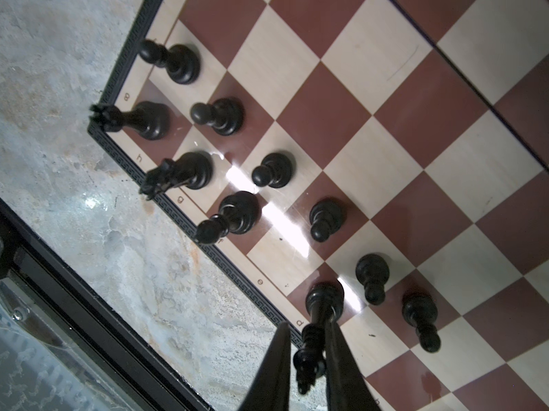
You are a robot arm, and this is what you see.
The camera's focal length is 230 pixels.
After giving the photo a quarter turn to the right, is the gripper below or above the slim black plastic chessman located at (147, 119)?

below

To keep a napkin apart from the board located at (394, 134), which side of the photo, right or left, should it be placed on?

left

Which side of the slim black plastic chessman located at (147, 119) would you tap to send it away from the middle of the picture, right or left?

right

